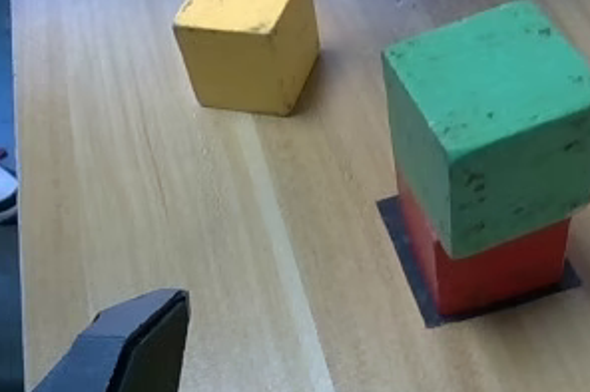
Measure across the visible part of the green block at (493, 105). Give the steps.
Physical span ~ 5.6 cm
Edge pixels: (460, 20), (541, 228)
Apparent span = sqrt((541 - 460)**2 + (228 - 20)**2) = 223 px
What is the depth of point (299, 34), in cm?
29.6
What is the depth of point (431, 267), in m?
0.227
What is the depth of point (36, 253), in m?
0.281
